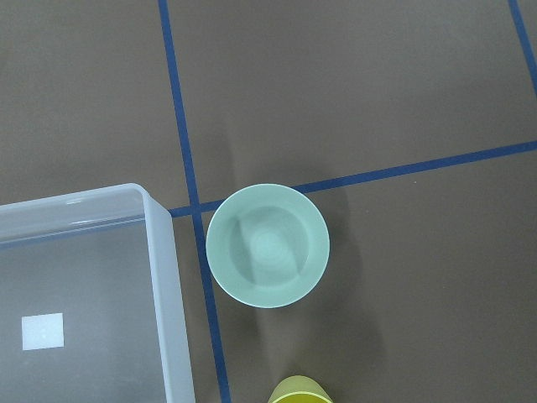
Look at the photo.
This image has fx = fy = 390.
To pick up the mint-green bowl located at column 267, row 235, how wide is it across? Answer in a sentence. Measured across, the mint-green bowl located at column 267, row 235 comes to 12.0 cm.
